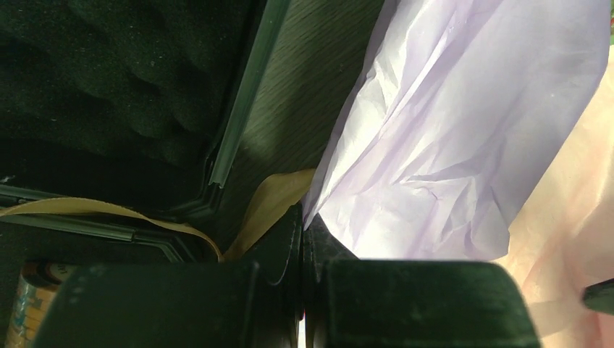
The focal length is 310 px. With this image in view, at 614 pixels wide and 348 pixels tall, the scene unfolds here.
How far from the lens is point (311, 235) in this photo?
10.5cm

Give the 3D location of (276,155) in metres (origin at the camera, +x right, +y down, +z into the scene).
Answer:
(-0.018, -0.011, 0.179)

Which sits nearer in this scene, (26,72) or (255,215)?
(26,72)

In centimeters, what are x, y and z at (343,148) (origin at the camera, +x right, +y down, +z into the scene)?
(1.5, -1.0, 12.6)

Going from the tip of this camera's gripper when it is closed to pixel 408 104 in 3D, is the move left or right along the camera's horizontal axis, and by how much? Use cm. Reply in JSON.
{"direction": "right", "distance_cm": 5.1}

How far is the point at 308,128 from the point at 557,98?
0.14 m

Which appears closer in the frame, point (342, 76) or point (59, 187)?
point (59, 187)

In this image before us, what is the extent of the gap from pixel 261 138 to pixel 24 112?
101 millimetres

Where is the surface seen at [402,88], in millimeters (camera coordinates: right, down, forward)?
(44, -40, 143)

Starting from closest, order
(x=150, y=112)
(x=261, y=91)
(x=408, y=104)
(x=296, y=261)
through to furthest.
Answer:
(x=296, y=261) → (x=150, y=112) → (x=408, y=104) → (x=261, y=91)

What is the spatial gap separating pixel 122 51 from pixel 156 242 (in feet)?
0.22

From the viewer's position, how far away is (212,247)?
0.441ft

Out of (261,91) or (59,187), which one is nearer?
(59,187)

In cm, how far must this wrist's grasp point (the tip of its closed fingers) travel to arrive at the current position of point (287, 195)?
3.3

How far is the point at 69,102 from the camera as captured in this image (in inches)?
3.91

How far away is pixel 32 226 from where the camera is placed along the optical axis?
4.11 inches

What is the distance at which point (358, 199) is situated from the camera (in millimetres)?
161

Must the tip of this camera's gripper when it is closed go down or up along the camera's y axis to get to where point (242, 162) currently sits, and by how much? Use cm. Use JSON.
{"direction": "up", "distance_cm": 2.5}

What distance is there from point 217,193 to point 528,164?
0.18 m

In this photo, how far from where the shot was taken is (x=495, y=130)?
174 mm

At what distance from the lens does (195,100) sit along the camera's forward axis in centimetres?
10.1

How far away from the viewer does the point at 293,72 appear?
0.18 metres

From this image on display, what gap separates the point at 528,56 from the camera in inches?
6.68

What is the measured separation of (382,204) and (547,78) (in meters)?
0.12

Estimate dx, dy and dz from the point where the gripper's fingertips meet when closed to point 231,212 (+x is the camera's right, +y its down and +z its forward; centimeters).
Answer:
(-3.9, 0.3, 2.6)

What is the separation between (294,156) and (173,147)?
8.2cm

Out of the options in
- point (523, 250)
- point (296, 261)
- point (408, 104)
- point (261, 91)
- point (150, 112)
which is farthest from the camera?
point (523, 250)
